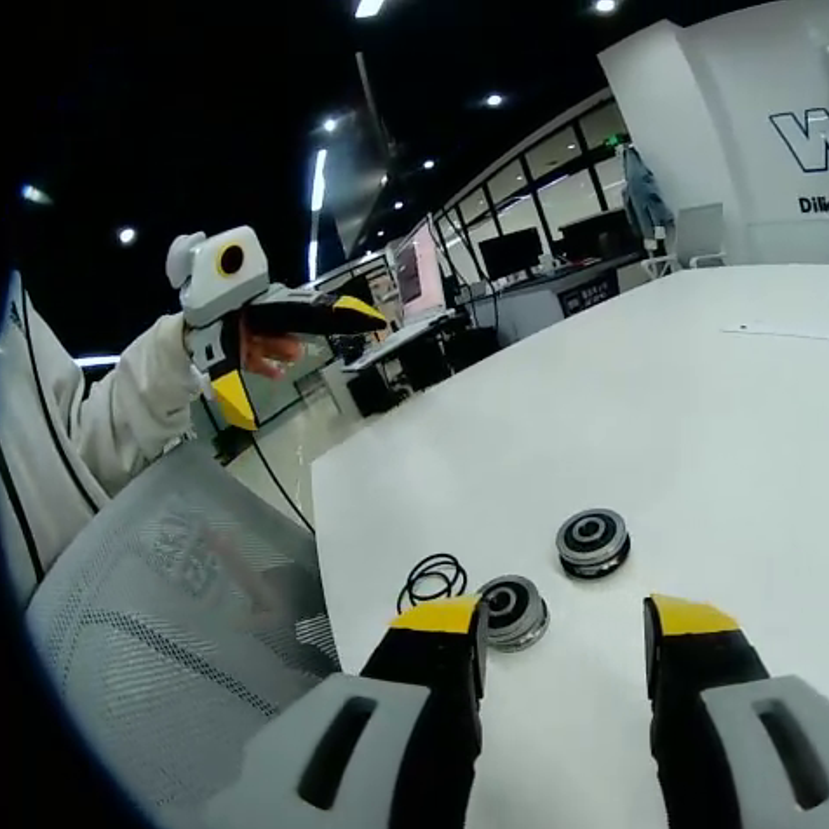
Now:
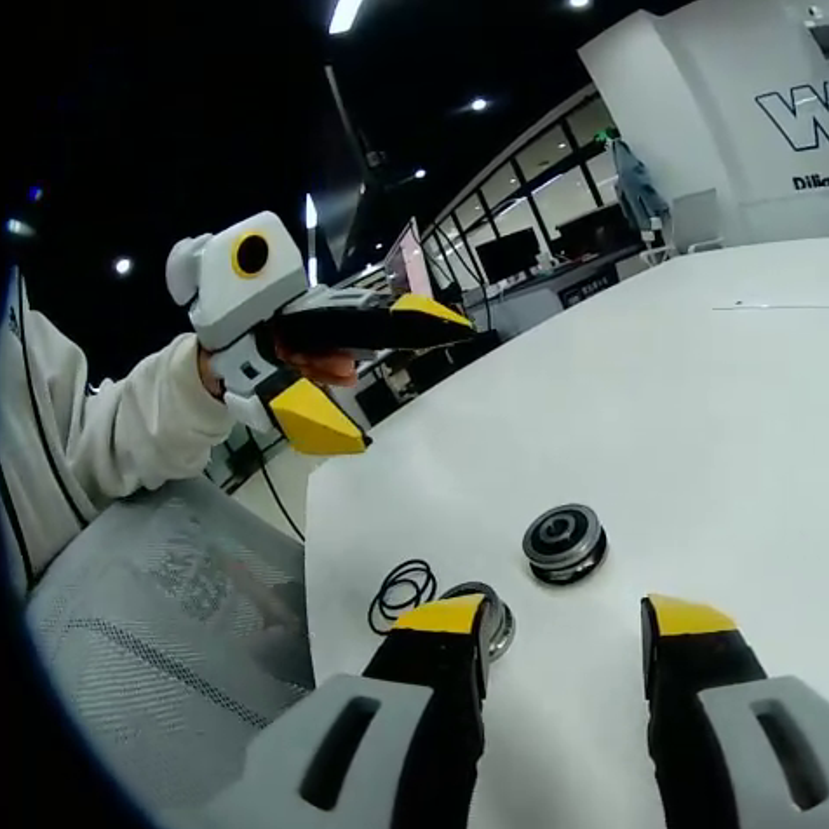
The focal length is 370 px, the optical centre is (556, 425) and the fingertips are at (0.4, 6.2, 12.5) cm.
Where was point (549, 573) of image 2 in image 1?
[578, 568]
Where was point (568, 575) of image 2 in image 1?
[594, 572]
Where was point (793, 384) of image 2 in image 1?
[791, 411]
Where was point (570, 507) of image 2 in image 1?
[599, 511]
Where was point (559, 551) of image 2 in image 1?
[590, 550]
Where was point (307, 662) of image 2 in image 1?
[326, 653]
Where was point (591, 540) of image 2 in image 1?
[618, 542]
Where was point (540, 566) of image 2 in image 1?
[571, 562]
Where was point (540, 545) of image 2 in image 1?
[573, 543]
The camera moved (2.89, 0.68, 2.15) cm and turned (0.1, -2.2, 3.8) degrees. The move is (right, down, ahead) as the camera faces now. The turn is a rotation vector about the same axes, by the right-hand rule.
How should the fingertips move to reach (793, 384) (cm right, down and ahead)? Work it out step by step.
Match in image 1: (791, 411)
Lens distortion: too large to triangulate
Depth: about 23.5 cm
Right of the camera: about 17.8 cm
Down from the camera: about -3.1 cm
Offset = (right, down, depth) - fingertips = (17.8, -3.1, 23.5) - (0.4, 6.2, 12.5) = (17.4, -9.3, 11.0) cm
Between the fingers? no
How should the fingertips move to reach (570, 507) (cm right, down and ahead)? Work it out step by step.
Match in image 1: (599, 511)
Lens distortion: small
Corrected for the turn = (599, 511) rotated by (-0.1, 2.2, -3.8) degrees = (619, 509)
Disparity in x = 619 - 570 = 49 px
Pixels from centre = 619 - 556 = 63 px
Depth = (focal length * move right - pixels from centre * move ahead) / disparity = (370 * 2.89 - 63 * 2.15) / 49 = (1069.3 - 135.45) / 49 = 933.85 / 49 = 19.1 cm
Right of the camera = (x - centre x) * depth / focal length = (570 - 556) * 19.1 / 370 = 0.7 cm
Down from the camera = (y - centre y) * depth / focal length = (507 - 425) * 19.1 / 370 = 4.2 cm
Offset = (right, down, depth) - fingertips = (0.7, 4.2, 19.1) - (0.4, 6.2, 12.5) = (0.3, -2.0, 6.6) cm
Between the fingers? no
